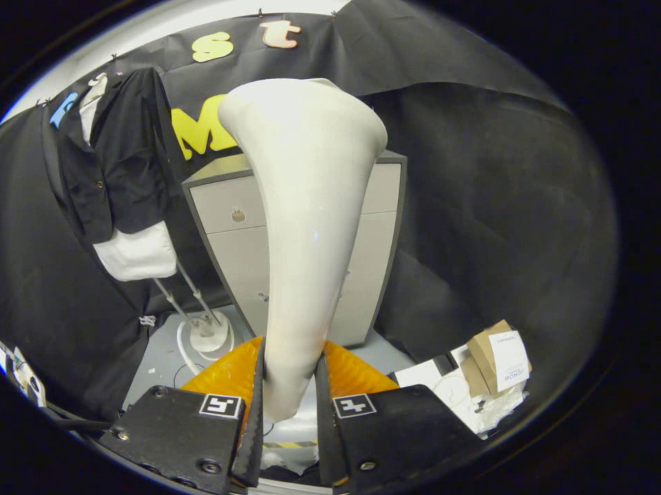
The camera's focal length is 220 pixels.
Operator: How far does the black shirt at 122,158 lie from the point of view of this shot in millimetres? Reply in plain English.
Robot: The black shirt at 122,158 lies at roughly 330 millimeters from the camera.
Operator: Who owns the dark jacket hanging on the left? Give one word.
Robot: Unknown
Operator: Along the viewing direction, how far away is the point at 354,338 in millimetres? Reply in plain English.
Robot: From where the picture was taken, the point at 354,338 is about 990 millimeters away.
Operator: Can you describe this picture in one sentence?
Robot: A gripper holds a tall, smooth white object with a flared top in front of a grey cabinet, with black curtains, colourful letters and a hanging black jacket around it.
Operator: Compute the norm of the vector from the black shirt at 122,158 to the grey drawer cabinet at 232,227. (Unit: millimetres) Reply in plain English.
Robot: The 3D distance between the black shirt at 122,158 and the grey drawer cabinet at 232,227 comes to 403 millimeters.
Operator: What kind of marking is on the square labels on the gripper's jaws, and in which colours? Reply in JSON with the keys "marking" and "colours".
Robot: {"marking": "blocky square marker pattern", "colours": ["black", "white"]}
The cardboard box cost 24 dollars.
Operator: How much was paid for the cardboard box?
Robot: The cardboard box cost 24 dollars.
Operator: Which one's further back, the grey drawer cabinet at 232,227 or the point at 392,276? Reply in plain English.
Robot: Of the grey drawer cabinet at 232,227 and the point at 392,276, the one with the larger depth is the point at 392,276.
